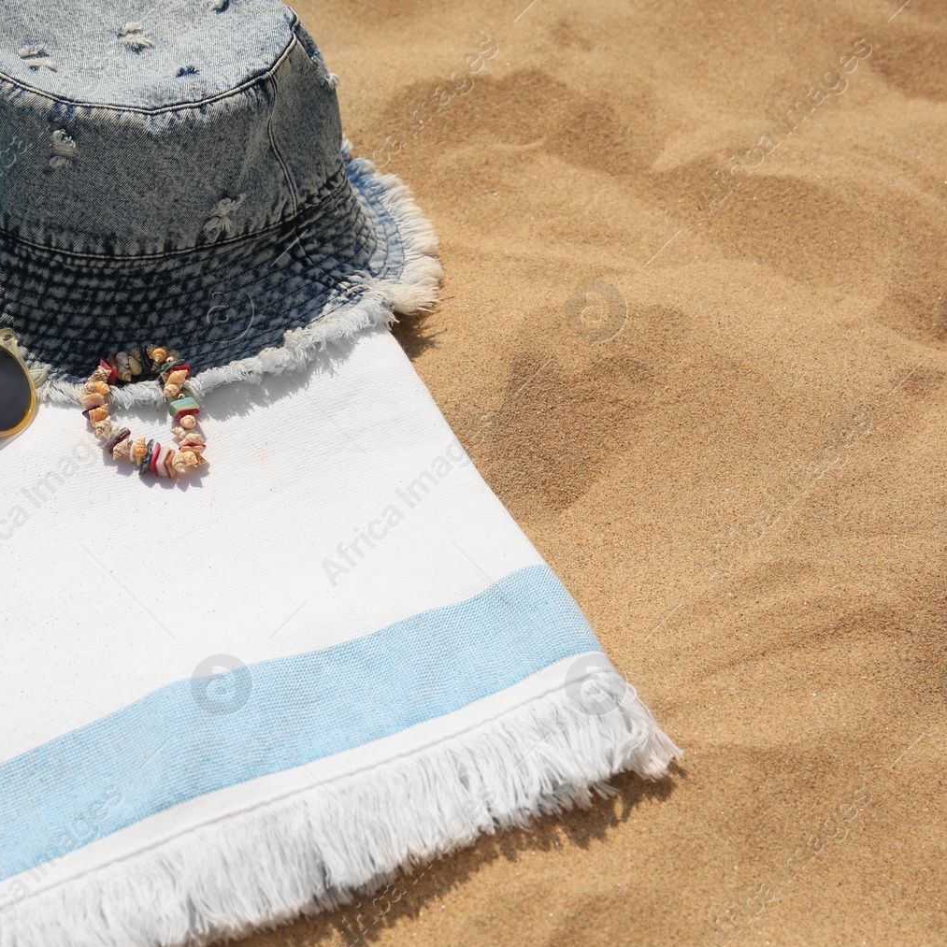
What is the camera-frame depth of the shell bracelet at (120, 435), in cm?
95.8
